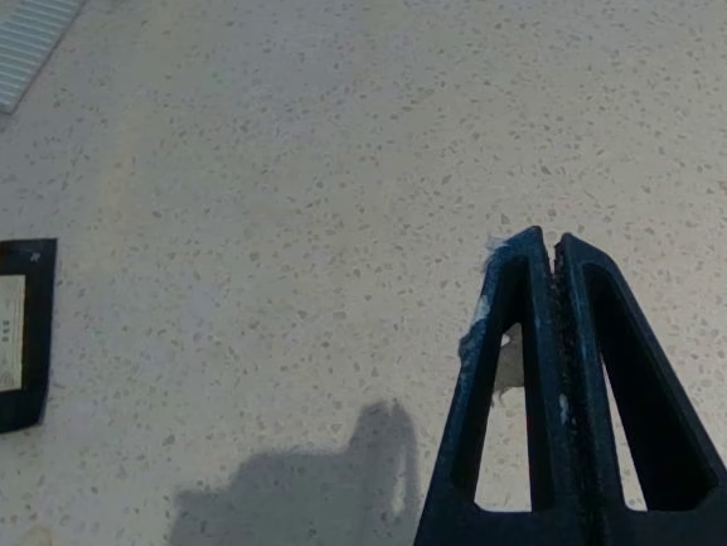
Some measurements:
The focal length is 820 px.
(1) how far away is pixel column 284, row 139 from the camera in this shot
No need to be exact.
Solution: Roughly 39 cm.
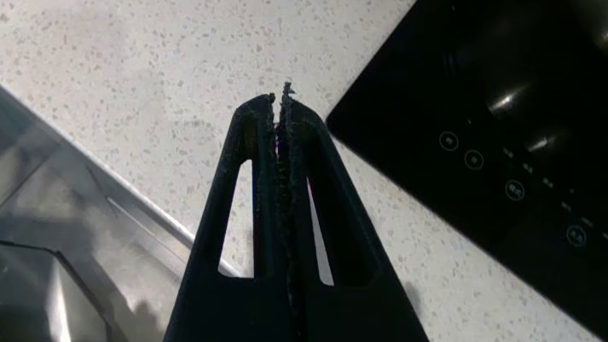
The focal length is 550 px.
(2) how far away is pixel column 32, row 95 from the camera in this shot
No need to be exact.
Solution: Roughly 31 cm.
